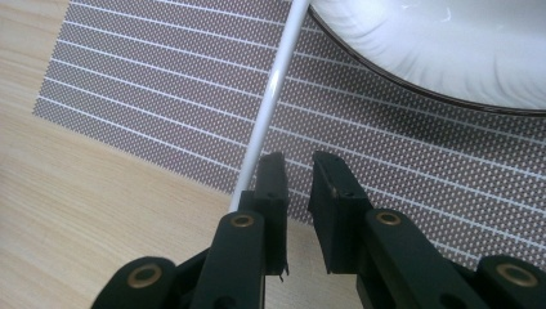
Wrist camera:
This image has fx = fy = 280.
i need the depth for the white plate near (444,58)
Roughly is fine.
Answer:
11 cm.
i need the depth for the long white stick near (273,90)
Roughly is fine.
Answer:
10 cm.
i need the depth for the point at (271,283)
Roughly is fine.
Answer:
13 cm.
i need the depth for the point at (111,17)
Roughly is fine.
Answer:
17 cm.
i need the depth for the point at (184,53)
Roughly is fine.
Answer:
15 cm.
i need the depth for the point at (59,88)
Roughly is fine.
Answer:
18 cm.
